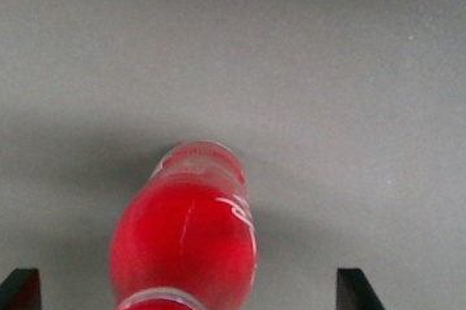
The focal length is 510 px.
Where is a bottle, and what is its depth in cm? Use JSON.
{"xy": [183, 251], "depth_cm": 14.0}
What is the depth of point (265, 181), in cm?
28.0
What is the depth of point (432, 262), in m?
0.282
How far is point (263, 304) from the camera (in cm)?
28.5
